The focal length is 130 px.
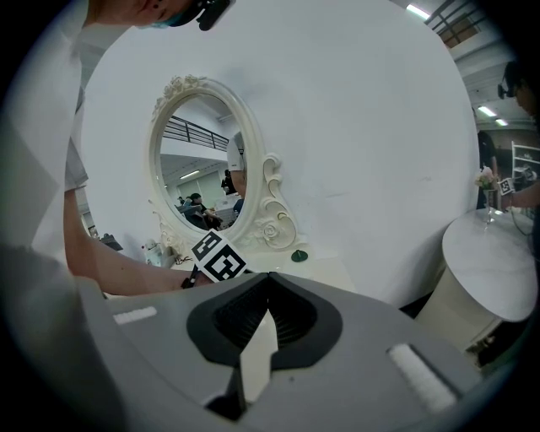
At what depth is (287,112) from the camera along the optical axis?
0.328m

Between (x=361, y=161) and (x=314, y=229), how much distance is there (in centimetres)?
28.6

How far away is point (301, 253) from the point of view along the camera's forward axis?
1.327 feet

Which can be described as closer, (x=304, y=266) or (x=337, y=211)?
(x=304, y=266)

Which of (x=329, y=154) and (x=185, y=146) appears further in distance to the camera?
(x=185, y=146)

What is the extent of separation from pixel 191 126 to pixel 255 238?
5101 mm

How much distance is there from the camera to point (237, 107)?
0.320 m

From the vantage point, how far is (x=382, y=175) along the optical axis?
35.0 centimetres

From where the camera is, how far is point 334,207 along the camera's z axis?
1.359 feet

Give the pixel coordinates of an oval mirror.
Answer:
(198,159)

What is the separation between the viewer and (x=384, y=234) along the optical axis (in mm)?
410

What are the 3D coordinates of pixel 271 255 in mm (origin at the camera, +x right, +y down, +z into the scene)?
(9, 159, 453)

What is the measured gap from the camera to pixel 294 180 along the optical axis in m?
0.393

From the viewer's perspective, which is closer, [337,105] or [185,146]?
[337,105]

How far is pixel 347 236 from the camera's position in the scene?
43.6 centimetres

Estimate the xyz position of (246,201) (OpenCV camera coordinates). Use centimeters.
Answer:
(-7.3, -3.5, 41.4)

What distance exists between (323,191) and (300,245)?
200 mm

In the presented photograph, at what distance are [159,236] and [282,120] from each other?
2.591ft
